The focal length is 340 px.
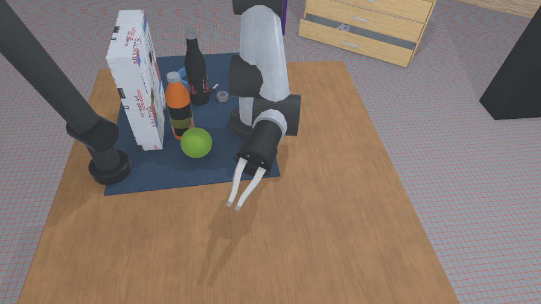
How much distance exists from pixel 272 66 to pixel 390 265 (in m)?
0.521

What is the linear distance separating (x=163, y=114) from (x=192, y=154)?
207 mm

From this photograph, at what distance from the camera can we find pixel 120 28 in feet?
2.540

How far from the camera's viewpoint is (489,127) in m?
2.084

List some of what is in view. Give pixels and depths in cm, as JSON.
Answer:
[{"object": "nut", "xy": [222, 96], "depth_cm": 104.8}, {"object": "box", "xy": [137, 78], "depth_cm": 74.0}, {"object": "bottle", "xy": [195, 70], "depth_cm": 94.7}]

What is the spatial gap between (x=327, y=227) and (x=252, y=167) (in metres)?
0.227

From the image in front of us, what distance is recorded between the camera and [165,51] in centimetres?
248.6

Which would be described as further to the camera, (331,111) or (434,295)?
(331,111)

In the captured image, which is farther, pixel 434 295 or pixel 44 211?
pixel 44 211

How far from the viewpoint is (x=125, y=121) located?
3.215 ft

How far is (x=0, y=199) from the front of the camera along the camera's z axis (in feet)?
5.208

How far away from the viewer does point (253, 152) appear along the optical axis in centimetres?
71.0

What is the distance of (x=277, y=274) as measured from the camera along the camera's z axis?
70.1 cm

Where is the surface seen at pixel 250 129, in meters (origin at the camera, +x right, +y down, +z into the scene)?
(-0.056, -0.061, 0.930)

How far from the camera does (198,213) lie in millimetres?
789

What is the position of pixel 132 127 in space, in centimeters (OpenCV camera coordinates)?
(-34.4, -6.1, 84.1)

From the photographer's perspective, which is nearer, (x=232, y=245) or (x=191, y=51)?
(x=232, y=245)

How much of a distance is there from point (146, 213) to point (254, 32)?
49.2cm
